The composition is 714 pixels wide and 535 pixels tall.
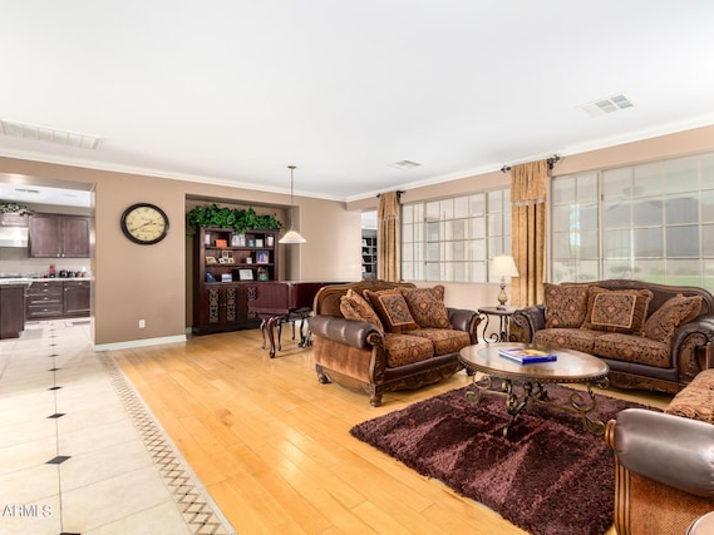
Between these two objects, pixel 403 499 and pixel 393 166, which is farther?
pixel 393 166

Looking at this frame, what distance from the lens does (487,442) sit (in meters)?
2.41

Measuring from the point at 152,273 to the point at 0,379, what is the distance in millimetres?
2068

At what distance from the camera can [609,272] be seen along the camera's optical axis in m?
4.41

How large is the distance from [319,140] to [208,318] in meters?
3.65

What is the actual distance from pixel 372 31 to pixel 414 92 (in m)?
0.90

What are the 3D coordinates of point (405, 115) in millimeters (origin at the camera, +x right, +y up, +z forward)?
(474, 1456, 3614)

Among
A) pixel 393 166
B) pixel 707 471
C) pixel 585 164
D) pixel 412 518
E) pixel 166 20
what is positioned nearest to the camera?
pixel 707 471

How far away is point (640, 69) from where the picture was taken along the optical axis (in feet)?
8.85

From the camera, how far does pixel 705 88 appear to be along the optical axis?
2976 millimetres

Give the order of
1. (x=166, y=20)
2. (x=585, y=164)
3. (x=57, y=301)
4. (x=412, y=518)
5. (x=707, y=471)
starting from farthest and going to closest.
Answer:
(x=57, y=301) → (x=585, y=164) → (x=166, y=20) → (x=412, y=518) → (x=707, y=471)

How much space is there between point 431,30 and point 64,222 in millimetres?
9460

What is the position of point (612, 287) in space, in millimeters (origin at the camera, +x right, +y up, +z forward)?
(2841, -222, 4114)

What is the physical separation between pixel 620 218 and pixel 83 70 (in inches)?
210

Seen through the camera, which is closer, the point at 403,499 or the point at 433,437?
the point at 403,499

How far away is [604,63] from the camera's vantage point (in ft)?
8.61

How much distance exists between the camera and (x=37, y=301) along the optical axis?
8093 millimetres

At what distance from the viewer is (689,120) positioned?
143 inches

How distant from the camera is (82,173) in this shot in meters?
5.14

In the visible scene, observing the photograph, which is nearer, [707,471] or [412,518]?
[707,471]

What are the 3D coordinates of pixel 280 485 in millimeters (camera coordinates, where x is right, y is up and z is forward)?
(-409, -1175, 2047)

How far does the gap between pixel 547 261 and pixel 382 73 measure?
3.27 metres

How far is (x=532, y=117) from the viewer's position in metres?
3.60
